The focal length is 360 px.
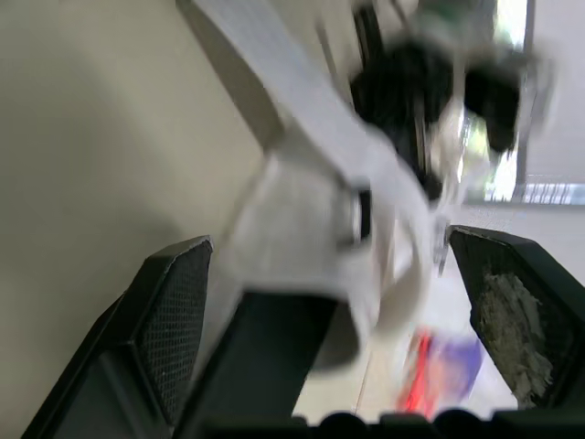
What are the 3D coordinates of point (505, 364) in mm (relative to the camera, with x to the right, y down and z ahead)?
(45, 30, 75)

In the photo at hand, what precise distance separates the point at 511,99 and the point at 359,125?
4.49 inches

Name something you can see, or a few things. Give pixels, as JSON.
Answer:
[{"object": "sole", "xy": [273, 365]}]

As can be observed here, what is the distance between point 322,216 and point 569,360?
0.102 metres

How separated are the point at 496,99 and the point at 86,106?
211mm

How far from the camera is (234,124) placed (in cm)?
16.6

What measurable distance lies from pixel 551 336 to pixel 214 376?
9.9 cm

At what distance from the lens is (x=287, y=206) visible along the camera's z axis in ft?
0.543

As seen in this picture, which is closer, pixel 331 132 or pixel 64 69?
pixel 64 69

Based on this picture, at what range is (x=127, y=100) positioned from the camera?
12.0 centimetres

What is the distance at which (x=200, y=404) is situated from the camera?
0.117 meters

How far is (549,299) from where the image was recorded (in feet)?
0.206

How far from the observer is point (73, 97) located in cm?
10.6

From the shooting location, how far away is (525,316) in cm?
6.9

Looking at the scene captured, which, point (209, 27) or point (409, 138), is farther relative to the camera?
point (409, 138)

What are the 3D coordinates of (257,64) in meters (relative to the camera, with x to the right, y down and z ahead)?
(-0.014, -0.058, 0.132)

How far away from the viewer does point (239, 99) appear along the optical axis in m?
0.168

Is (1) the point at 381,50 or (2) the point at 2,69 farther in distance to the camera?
(1) the point at 381,50
